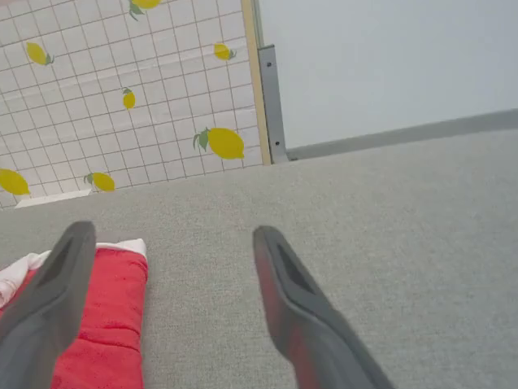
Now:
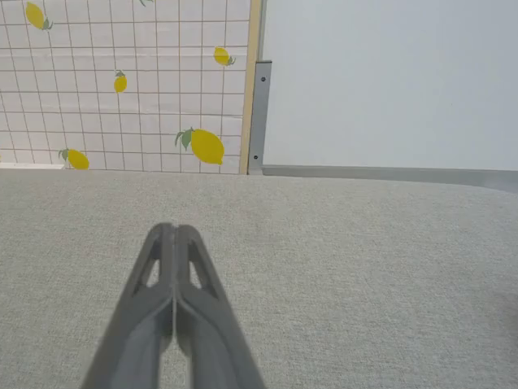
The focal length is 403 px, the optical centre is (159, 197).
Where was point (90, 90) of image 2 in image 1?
[102, 112]
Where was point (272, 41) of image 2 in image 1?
[269, 26]
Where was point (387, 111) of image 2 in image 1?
[405, 69]
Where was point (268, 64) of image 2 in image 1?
[271, 49]
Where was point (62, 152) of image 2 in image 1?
[87, 177]
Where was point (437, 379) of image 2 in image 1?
[492, 342]
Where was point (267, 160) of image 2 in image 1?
[289, 144]
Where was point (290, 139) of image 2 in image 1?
[309, 117]
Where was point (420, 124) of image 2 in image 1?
[443, 74]
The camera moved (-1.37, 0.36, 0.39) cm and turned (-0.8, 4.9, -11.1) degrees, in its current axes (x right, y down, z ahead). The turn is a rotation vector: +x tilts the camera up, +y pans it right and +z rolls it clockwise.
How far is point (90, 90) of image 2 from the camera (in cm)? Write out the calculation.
Same point in image 1: (102, 112)
Lens distortion: small
With the camera's turn undone = (102, 112) rotated by (0.8, -4.9, 11.1) degrees = (85, 92)
Shift in x = 85 - 90 = -5 px, too small to triangulate
Estimated depth ≈ 94.8 cm
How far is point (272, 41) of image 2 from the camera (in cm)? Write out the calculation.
Same point in image 1: (269, 26)
Lens distortion: small
With the camera's turn undone = (269, 26) rotated by (0.8, -4.9, 11.1) degrees = (264, 44)
Shift in x = 264 - 272 = -8 px, too small to triangulate
Estimated depth ≈ 96.7 cm
